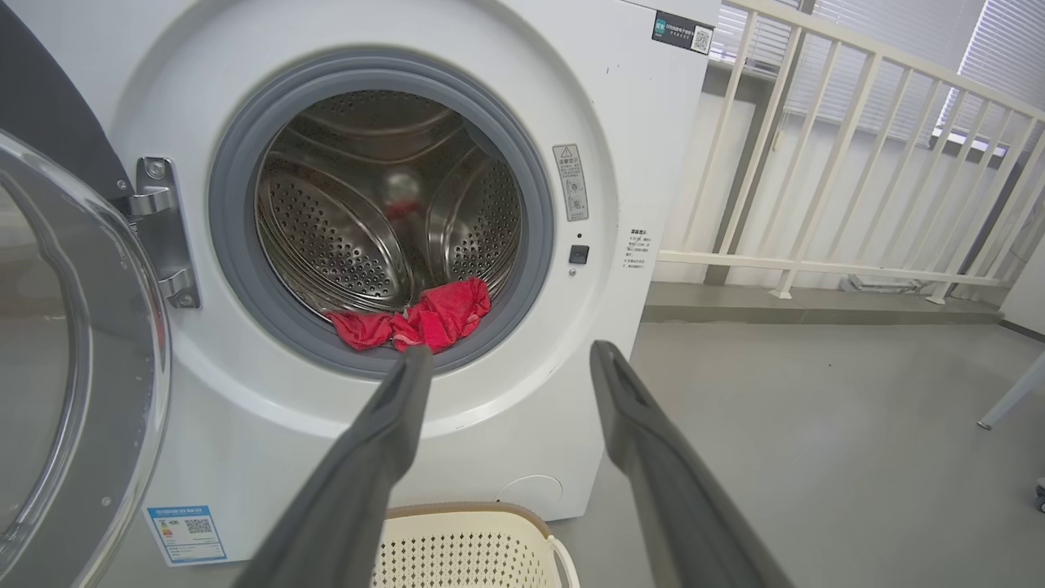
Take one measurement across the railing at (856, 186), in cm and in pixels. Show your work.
Physical size ≈ 83.4 cm
Edges: (831, 273), (898, 50)
Size in pixels = √((898 − 831)² + (273 − 50)²) = 233 px
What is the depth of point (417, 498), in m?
0.530
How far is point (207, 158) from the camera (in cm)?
32.9
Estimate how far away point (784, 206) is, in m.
1.579
